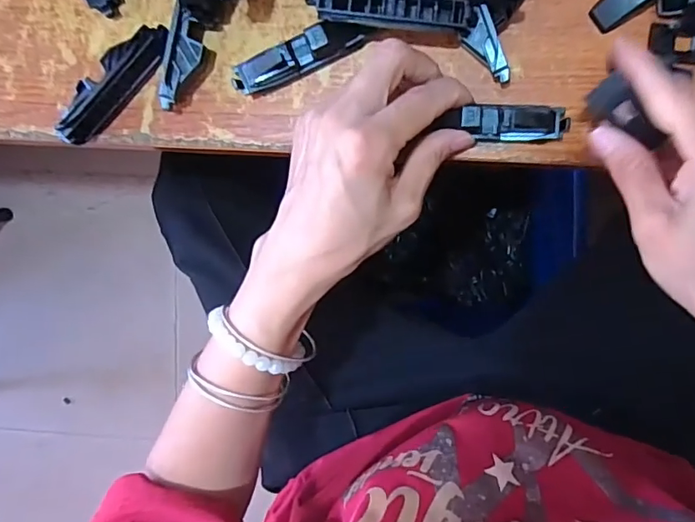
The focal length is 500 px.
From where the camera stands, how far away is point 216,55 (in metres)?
0.289

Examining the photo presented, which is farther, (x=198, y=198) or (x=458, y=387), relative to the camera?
(x=198, y=198)

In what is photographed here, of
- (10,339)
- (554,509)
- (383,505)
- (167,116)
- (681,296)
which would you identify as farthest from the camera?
(10,339)

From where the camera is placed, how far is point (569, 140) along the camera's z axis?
10.37 inches

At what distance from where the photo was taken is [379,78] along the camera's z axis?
23.2 centimetres

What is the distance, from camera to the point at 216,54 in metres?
0.288

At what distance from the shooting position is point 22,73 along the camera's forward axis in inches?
11.96

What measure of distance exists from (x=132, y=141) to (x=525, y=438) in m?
0.294

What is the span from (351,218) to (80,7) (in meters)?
0.202

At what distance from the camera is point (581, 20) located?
0.843 feet

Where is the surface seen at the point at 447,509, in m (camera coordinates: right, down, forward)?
(0.052, 0.128, 0.251)

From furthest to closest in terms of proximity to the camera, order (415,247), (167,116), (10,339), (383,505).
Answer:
(10,339), (415,247), (167,116), (383,505)

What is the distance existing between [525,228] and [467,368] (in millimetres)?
387

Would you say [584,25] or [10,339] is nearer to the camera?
[584,25]

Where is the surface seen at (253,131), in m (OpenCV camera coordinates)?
(-0.052, -0.073, 0.289)

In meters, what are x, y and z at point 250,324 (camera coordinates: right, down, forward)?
(-0.051, 0.034, 0.270)

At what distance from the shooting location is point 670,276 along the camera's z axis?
212 mm

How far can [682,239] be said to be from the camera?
202mm

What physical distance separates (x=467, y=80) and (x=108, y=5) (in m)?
0.200

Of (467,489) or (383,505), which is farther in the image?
(467,489)

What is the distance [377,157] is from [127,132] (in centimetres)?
16.2

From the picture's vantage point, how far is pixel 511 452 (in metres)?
0.292

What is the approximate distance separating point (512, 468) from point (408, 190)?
17.5 centimetres
